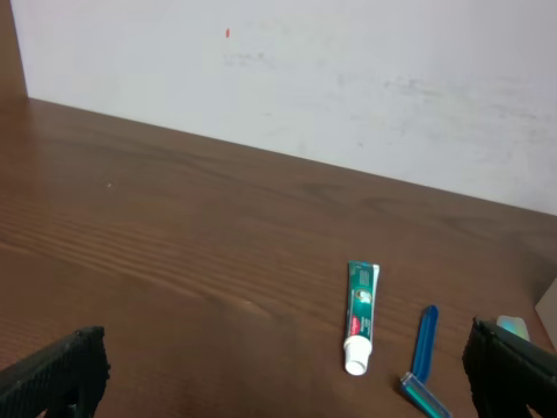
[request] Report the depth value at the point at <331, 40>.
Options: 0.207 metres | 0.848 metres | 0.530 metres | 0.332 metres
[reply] 0.530 metres
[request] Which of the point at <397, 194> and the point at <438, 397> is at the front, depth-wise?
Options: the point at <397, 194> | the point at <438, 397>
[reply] the point at <438, 397>
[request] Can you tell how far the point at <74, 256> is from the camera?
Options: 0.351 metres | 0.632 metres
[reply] 0.351 metres
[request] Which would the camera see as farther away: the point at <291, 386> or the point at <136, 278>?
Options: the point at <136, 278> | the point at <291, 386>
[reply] the point at <136, 278>
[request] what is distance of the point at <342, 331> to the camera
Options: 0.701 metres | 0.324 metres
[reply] 0.324 metres
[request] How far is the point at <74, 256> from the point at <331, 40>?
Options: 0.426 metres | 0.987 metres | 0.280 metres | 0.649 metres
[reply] 0.426 metres
